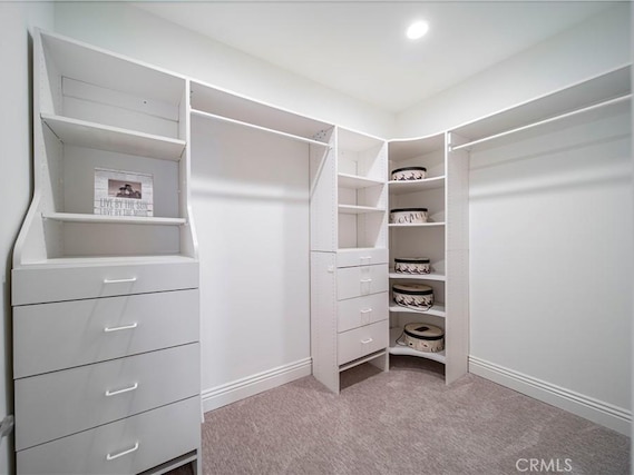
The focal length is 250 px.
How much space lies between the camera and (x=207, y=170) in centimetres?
170

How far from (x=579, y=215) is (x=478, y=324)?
107 cm

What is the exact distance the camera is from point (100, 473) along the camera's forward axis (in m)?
0.99

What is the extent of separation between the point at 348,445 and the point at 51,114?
2.20 m

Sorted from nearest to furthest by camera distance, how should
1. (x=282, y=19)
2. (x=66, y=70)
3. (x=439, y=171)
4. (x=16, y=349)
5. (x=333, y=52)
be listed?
(x=16, y=349) < (x=66, y=70) < (x=282, y=19) < (x=333, y=52) < (x=439, y=171)

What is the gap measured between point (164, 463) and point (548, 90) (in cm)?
316

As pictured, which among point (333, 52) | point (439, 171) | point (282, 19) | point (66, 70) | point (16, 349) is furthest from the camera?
point (439, 171)

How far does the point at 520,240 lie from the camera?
75.4 inches

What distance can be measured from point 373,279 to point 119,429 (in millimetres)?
1719

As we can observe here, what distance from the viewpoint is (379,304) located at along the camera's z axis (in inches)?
83.1

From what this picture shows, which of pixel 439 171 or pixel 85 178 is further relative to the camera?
pixel 439 171

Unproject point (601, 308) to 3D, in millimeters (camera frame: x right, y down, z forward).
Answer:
(1773, 447, 1586)

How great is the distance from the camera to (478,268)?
84.4 inches

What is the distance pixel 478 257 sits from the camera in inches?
84.2

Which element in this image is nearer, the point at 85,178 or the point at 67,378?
the point at 67,378

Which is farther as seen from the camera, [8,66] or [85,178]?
[85,178]

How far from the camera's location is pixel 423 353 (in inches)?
83.5

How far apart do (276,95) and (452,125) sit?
158 centimetres

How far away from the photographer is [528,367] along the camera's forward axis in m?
1.87

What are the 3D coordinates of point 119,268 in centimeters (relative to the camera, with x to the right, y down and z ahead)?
(-82, 13, 103)

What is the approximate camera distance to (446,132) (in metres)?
1.98

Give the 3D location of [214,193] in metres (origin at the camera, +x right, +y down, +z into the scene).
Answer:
(-0.72, -0.31, 1.74)

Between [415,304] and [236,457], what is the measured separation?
1639 mm
